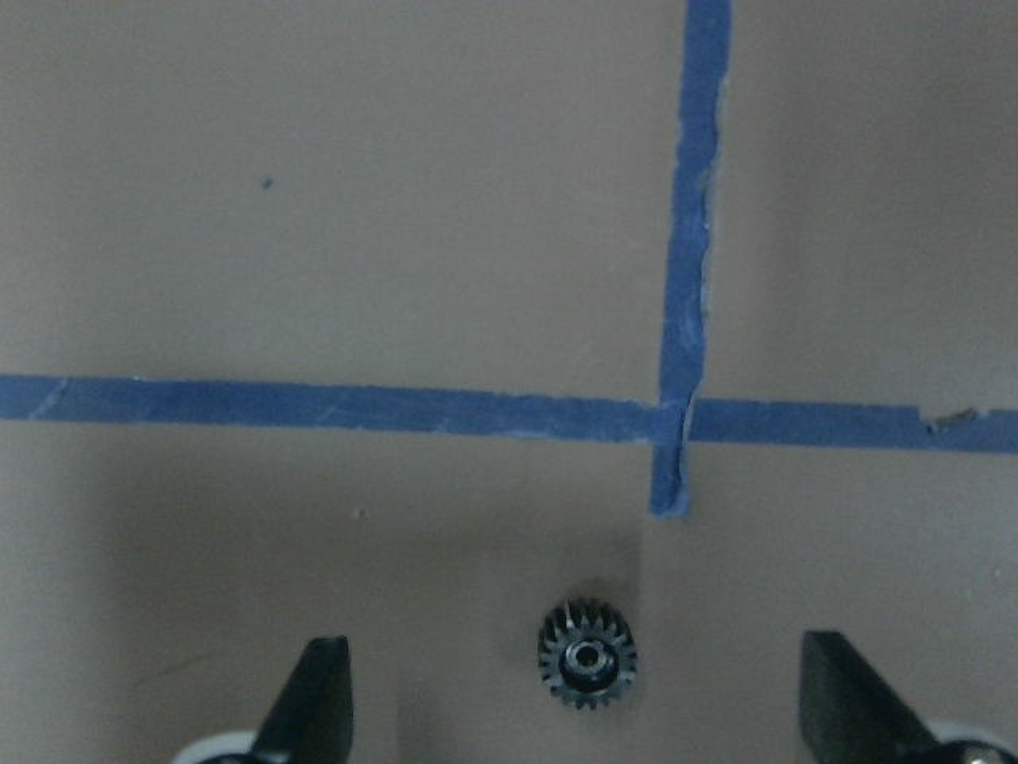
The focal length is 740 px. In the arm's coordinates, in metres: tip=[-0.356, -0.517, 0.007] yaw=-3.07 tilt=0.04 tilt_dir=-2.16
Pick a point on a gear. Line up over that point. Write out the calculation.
Gear: pixel (584, 640)
Going straight down, the gripper lands at: (568, 638)
Error right in the picture ≈ 0.004 m
Error up in the picture ≈ -0.001 m
Picture right, in the arm's axes = (cos(yaw), sin(yaw)) = (cos(-3.07), sin(-3.07)) = (-0.997, -0.072)
Picture up, in the arm's axes = (-sin(yaw), cos(yaw)) = (0.072, -0.997)
Move = error right × picture right + error up × picture up = 0.004 × (-0.997, -0.072) + (-0.001) × (0.072, -0.997) = (-0.004, 0.001) m
New position = tip + move = (-0.356, -0.517) + (-0.004, 0.001) = (-0.360, -0.516) m
Length of the move = √((-0.004)² + 0.001²) = 0.004 m
Lined up to begin with (within 0.02 m)? 0.004 < 0.02, so yes
